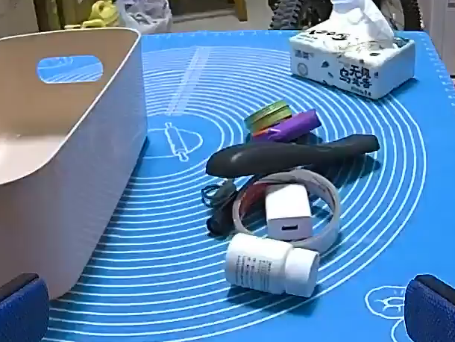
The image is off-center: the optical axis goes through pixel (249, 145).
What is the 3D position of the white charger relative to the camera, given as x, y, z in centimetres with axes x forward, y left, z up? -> [43.8, -4.0, -4.7]
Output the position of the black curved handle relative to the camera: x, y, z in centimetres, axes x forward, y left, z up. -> [47.7, -4.7, -0.1]
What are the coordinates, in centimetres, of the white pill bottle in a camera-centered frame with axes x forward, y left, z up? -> [37.5, -2.5, -7.5]
